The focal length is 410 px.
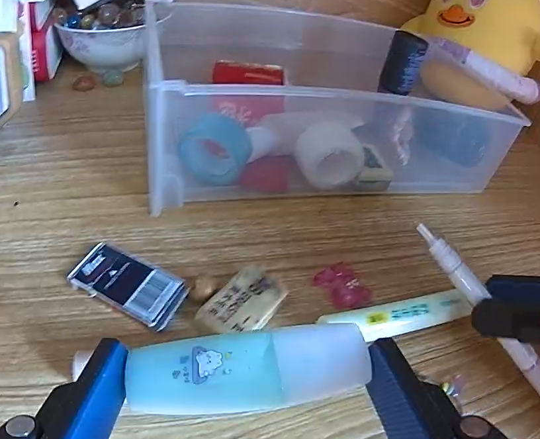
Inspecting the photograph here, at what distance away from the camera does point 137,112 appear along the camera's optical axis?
29.4cm

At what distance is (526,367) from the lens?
6.19 inches

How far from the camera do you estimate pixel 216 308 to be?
170 millimetres

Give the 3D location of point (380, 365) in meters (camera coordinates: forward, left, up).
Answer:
(0.105, -0.031, -0.040)

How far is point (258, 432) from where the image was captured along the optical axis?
0.143 metres

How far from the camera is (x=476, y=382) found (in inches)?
6.85

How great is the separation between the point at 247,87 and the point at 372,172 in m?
0.106

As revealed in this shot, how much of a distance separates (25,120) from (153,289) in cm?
19.8

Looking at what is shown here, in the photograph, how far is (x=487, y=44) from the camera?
33.8cm

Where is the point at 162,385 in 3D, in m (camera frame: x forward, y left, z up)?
(0.102, 0.029, -0.045)

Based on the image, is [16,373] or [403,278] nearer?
[16,373]

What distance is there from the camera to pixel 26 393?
13.2 centimetres

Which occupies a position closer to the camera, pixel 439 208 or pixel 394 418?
pixel 394 418

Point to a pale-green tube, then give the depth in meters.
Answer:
(408, 310), 0.181 meters

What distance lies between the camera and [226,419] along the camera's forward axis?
0.145 metres

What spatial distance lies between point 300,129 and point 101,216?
117 millimetres

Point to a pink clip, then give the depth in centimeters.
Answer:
(339, 283), 20.5 centimeters

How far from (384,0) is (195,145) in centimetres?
37.7

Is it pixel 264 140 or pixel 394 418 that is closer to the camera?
pixel 394 418
